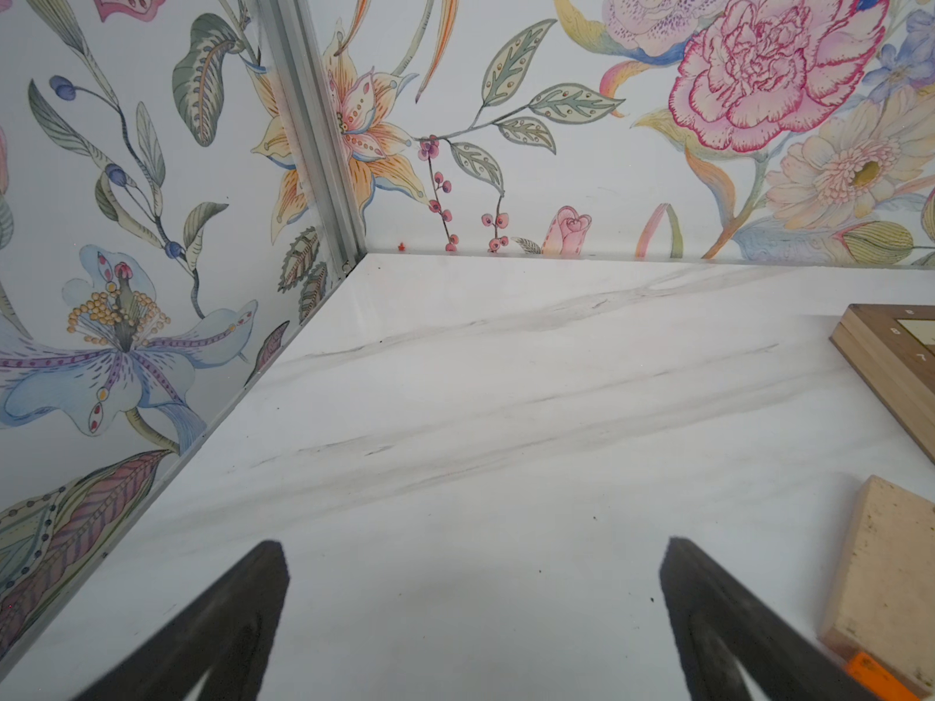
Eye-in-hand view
- whats the distance gripper tips -> the pale wooden block seen at <884, 617>
- 18.6 centimeters
